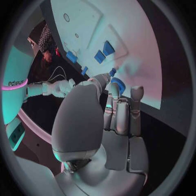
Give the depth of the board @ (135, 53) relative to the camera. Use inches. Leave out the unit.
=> 3.0
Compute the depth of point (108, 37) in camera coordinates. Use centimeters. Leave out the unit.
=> 7.7
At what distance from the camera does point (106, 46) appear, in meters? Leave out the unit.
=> 0.087
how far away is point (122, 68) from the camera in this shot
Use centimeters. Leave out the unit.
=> 13.0
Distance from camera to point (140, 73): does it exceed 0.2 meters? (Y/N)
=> N
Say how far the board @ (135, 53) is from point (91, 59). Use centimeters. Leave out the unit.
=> 15.6
